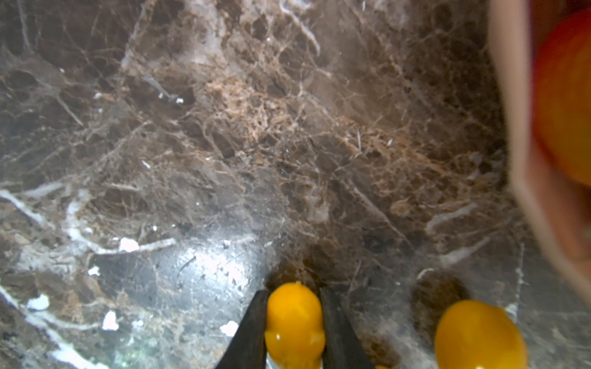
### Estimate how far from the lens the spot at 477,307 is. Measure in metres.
0.084

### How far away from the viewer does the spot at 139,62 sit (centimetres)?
9.5

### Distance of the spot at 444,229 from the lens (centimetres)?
9.3

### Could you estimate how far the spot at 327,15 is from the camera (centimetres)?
9.0

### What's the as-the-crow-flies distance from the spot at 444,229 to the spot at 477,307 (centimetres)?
3.0

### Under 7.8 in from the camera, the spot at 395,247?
yes

